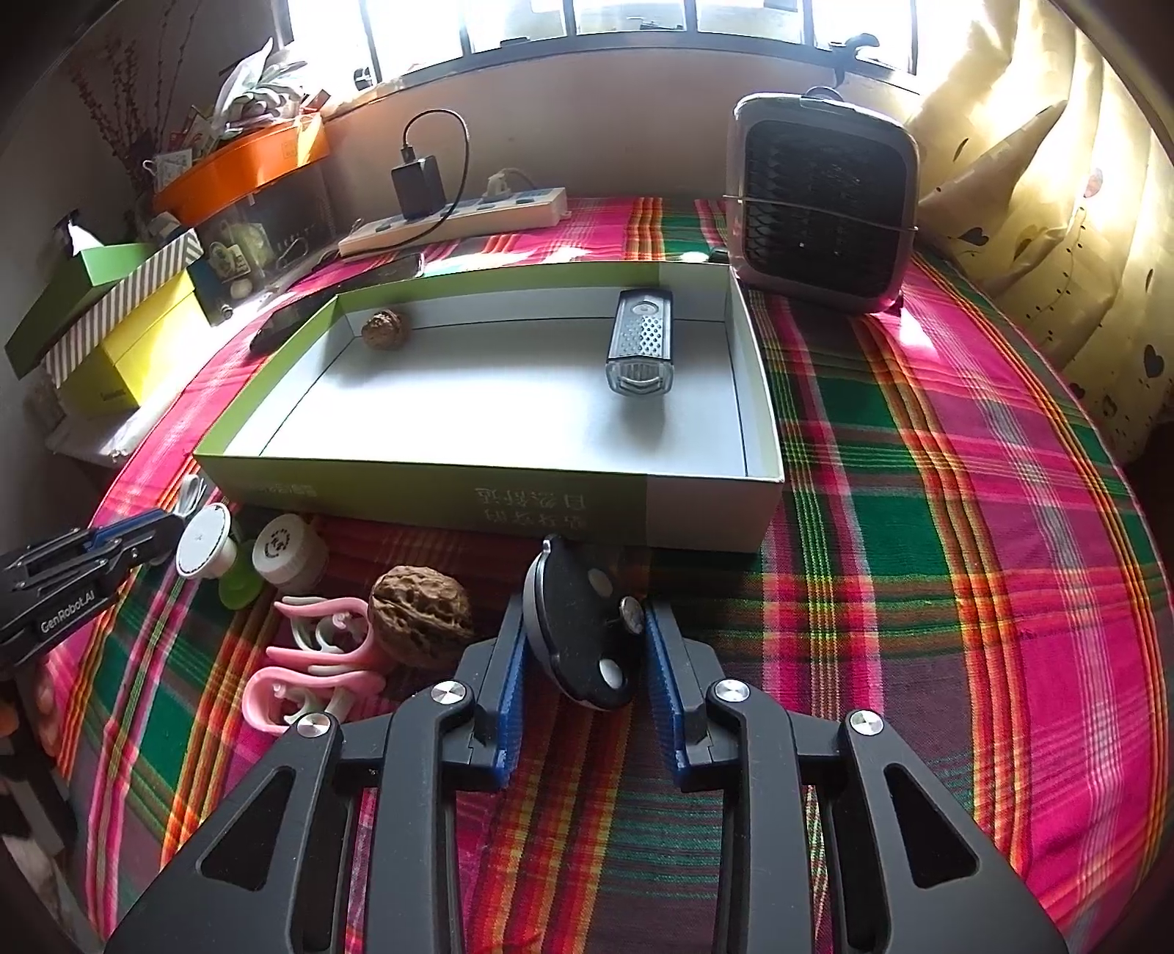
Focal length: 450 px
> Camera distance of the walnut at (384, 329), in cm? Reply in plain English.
The walnut at (384, 329) sits 22.8 centimetres from the camera.
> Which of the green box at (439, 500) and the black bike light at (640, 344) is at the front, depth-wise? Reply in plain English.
For the green box at (439, 500) versus the black bike light at (640, 344), closer to the camera is the green box.
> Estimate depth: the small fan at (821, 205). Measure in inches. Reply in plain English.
The estimated depth of the small fan at (821, 205) from the camera is 7.4 inches.
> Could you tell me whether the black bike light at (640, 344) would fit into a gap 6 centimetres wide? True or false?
True
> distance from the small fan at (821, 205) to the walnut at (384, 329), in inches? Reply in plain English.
The real-world distance between the small fan at (821, 205) and the walnut at (384, 329) is approximately 10.2 inches.
